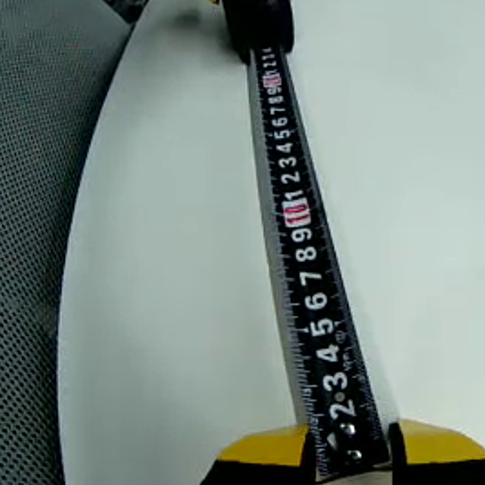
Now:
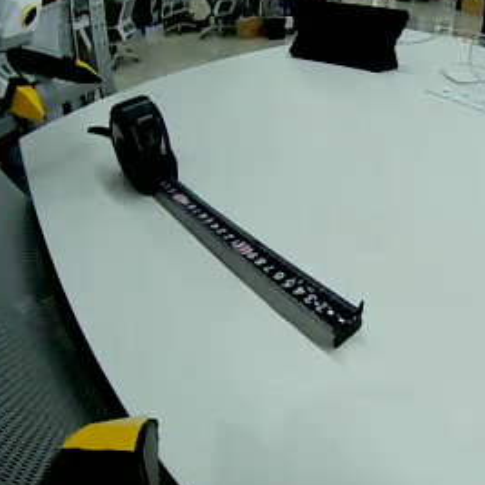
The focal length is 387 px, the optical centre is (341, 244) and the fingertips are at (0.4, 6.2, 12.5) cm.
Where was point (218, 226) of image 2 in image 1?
[289, 140]
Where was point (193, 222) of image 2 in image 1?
[260, 122]
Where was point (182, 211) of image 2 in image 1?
[258, 101]
